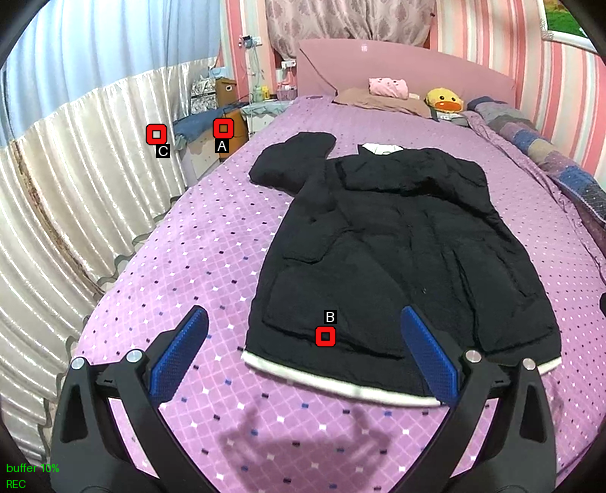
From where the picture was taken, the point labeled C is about 1.288 metres away.
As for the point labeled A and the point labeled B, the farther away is the point labeled A.
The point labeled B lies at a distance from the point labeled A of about 2.104 metres.
